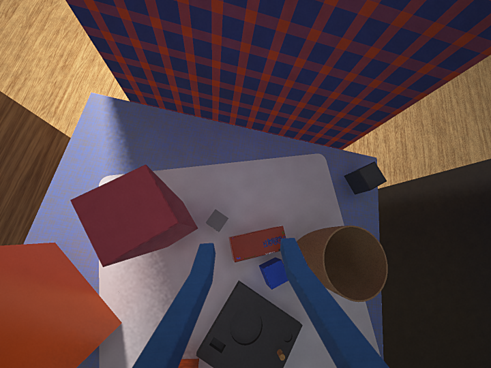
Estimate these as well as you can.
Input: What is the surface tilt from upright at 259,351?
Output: 90 degrees
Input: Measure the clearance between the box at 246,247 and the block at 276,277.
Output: 13 millimetres
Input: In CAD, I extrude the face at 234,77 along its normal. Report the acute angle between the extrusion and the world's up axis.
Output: 90 degrees
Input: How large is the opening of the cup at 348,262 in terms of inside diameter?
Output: 82 millimetres
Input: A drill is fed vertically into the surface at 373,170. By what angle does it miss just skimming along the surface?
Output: 90 degrees
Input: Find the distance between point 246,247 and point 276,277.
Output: 64 millimetres
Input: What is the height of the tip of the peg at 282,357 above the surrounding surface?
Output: 12 millimetres
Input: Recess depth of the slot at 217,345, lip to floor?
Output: 9 millimetres
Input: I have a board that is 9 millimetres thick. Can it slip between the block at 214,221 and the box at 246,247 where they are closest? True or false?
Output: true
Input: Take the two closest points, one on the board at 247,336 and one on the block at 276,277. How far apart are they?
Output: 19 millimetres
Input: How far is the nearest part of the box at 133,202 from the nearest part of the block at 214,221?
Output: 15 millimetres
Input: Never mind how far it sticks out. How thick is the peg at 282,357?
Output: 8 millimetres
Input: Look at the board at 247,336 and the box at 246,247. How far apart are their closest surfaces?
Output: 33 millimetres
